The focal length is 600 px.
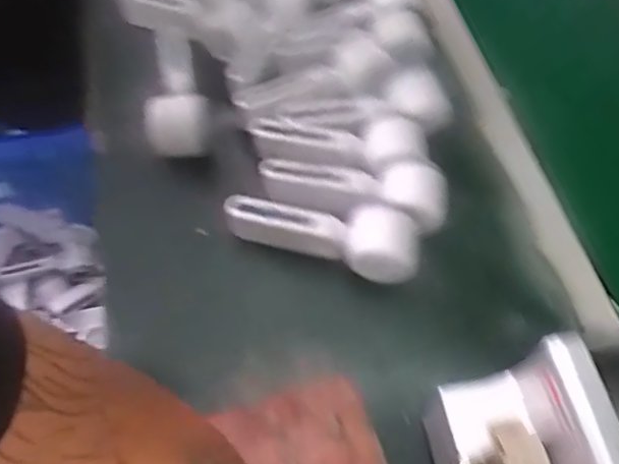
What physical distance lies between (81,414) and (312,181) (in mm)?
317

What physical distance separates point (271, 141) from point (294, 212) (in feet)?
0.293

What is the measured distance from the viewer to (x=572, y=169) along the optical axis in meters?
1.176

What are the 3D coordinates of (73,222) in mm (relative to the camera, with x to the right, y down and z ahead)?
(-439, -18, 1131)

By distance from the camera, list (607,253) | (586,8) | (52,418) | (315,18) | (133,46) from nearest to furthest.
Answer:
(52,418)
(315,18)
(133,46)
(586,8)
(607,253)

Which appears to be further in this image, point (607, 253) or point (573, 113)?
point (607, 253)

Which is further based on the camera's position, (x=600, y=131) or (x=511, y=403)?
(x=600, y=131)

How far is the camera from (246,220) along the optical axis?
53.8cm

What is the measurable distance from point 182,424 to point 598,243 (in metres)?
1.143

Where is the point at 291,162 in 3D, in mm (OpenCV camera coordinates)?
(-16, -65, 560)

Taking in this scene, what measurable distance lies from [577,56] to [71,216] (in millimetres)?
946

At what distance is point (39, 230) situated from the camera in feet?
3.664

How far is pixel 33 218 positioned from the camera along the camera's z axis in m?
1.117

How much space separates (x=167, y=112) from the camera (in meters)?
0.592

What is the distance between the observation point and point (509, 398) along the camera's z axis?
40.3 cm

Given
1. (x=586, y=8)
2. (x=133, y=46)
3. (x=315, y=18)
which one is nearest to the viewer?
(x=315, y=18)

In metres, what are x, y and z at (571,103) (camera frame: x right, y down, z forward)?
(0.484, -0.238, 1.088)

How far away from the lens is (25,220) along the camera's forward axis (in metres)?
1.117

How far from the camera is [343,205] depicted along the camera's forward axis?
549 mm

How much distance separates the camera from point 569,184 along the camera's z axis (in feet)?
3.936

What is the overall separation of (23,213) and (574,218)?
108.5 cm

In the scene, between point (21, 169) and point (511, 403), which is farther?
point (21, 169)

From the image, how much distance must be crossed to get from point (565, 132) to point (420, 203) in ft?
2.344
